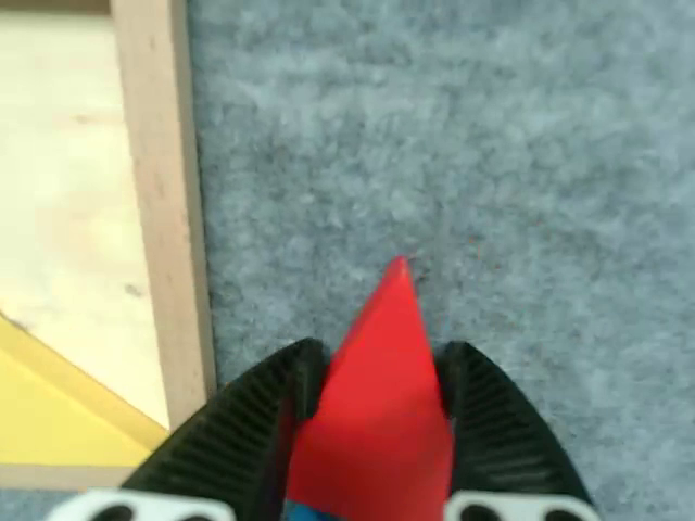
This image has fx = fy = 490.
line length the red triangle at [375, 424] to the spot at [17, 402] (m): 0.082
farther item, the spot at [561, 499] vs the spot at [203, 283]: spot at [203, 283]
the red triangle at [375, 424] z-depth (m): 0.111
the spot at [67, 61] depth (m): 0.089
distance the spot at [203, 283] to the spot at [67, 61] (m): 0.048
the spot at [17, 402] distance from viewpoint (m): 0.112
